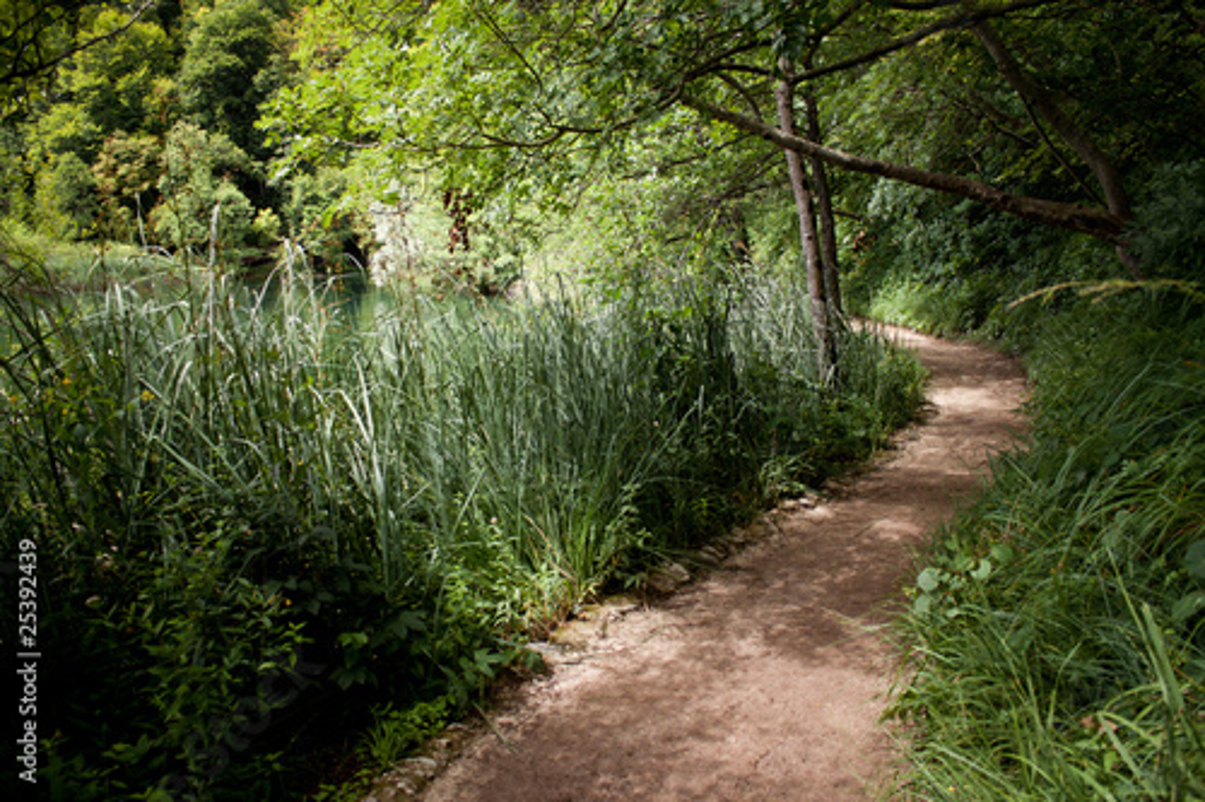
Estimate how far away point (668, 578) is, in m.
3.277
